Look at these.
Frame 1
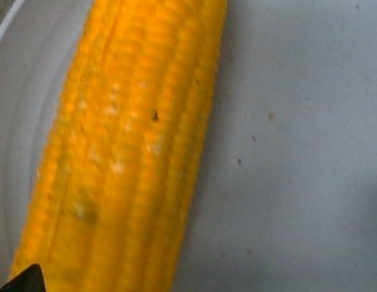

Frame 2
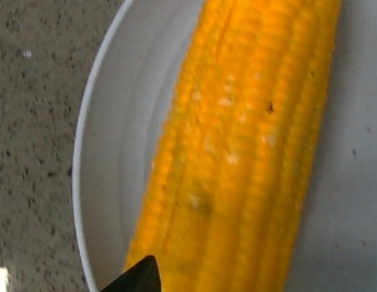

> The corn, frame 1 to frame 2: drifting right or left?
Right
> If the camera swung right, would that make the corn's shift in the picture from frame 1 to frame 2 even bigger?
No
